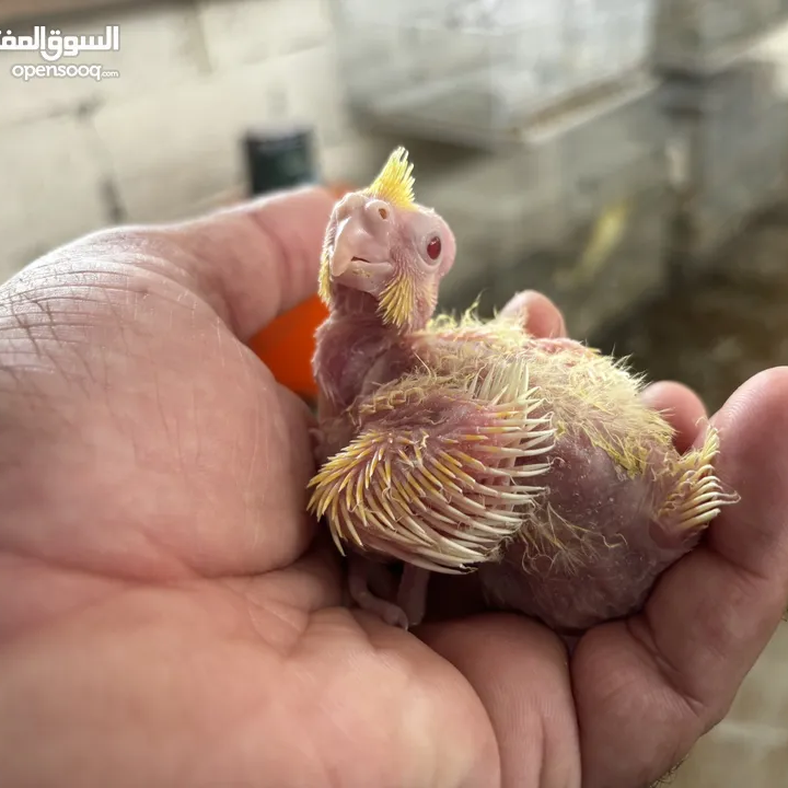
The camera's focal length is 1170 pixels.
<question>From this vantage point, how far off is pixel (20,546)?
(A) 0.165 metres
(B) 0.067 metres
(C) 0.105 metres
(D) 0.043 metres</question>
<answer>(A) 0.165 metres</answer>
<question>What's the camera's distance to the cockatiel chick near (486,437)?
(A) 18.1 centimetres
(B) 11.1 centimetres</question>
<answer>(A) 18.1 centimetres</answer>
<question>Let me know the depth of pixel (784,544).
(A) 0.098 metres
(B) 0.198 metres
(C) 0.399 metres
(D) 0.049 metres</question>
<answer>(B) 0.198 metres</answer>
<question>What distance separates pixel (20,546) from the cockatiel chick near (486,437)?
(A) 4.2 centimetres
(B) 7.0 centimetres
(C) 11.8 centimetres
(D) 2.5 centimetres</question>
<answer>(B) 7.0 centimetres</answer>
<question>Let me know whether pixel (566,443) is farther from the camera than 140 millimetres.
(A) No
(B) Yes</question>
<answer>(B) Yes</answer>
